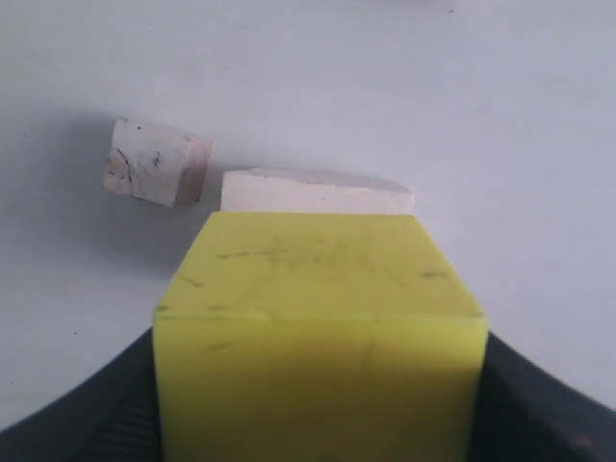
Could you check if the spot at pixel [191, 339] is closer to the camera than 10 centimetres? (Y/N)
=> Y
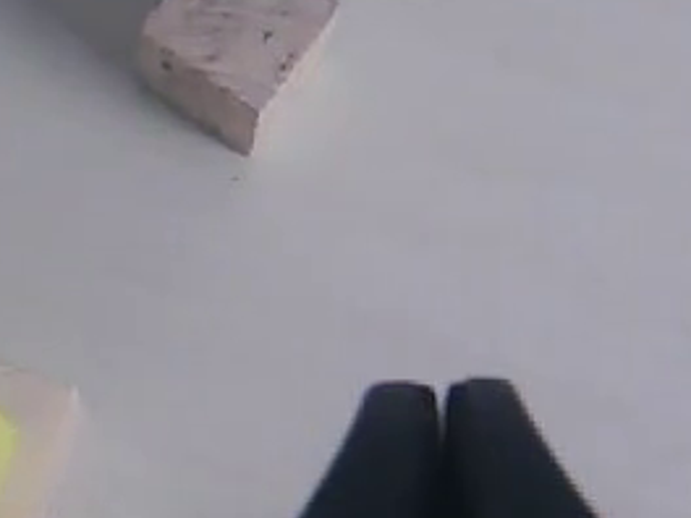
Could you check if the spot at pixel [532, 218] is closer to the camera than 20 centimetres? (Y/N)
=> N
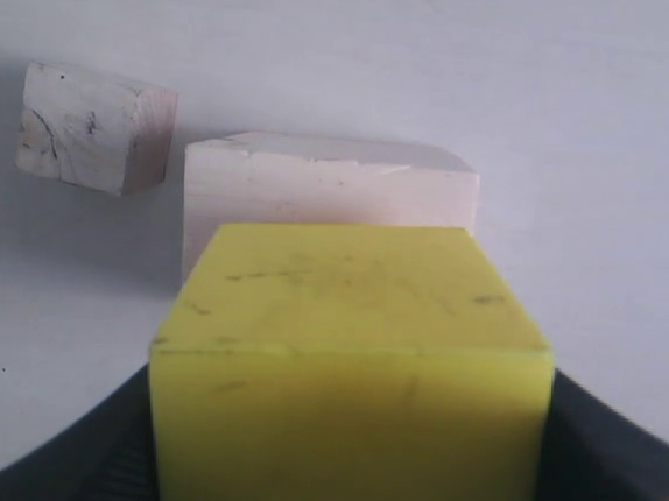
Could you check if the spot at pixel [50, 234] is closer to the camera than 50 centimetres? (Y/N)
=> Y
